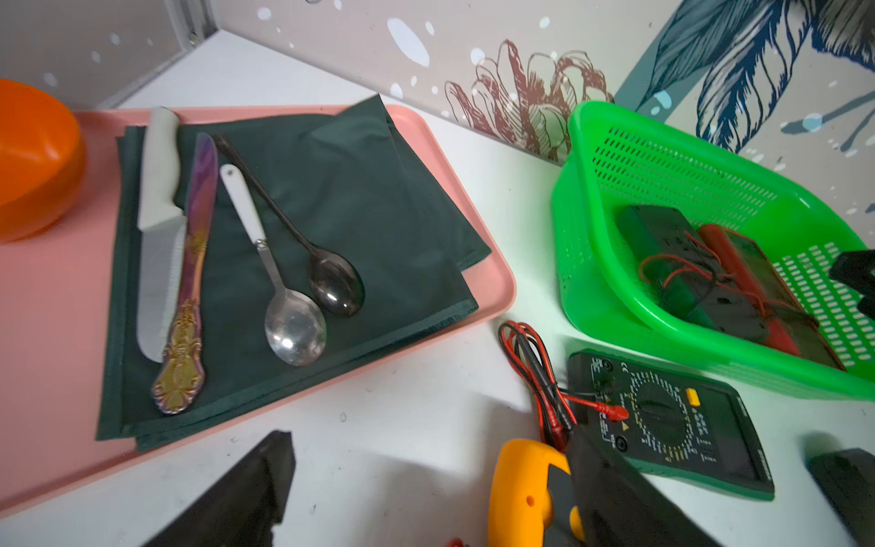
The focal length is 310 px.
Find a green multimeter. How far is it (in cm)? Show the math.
Position in the image: (688, 434)
Edges: (660, 474), (684, 374)
Apparent span = sqrt((684 - 660)**2 + (474 - 374)**2) = 103 px
Actual span ~ 8.8 cm
Depth = focal length * actual span / apparent span = 310 * 8.8 / 103 = 26.5 cm
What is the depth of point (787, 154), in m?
0.430
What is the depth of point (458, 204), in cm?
32.8
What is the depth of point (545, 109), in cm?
43.2
